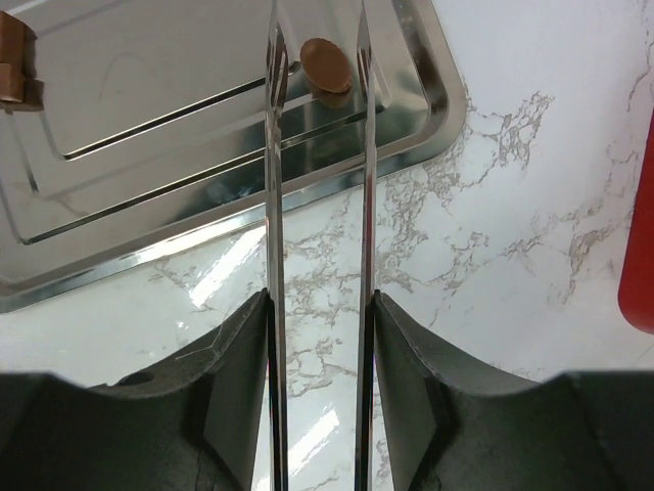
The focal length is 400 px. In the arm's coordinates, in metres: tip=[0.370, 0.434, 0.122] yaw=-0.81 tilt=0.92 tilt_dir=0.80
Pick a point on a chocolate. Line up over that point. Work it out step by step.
Chocolate: at (325, 65)
Going straight down, the gripper lands at: (329, 288)
Offset right in the image ≈ -0.001 m
Offset up in the image ≈ 0.138 m
Image right, in the arm's axes = (cos(yaw), sin(yaw)) = (cos(-0.81), sin(-0.81)) = (0.689, -0.724)
Image up, in the arm's axes = (-sin(yaw), cos(yaw)) = (0.724, 0.689)
Move = offset right × image right + offset up × image up = -0.001 × (0.689, -0.724) + 0.138 × (0.724, 0.689) = (0.099, 0.096) m
Target = tip + move = (0.370, 0.434) + (0.099, 0.096) = (0.469, 0.530) m
Length of the move = √(0.099² + 0.096²) = 0.138 m
Lined up before the move (within 0.02 m)? 0.138 ≥ 0.02, so no
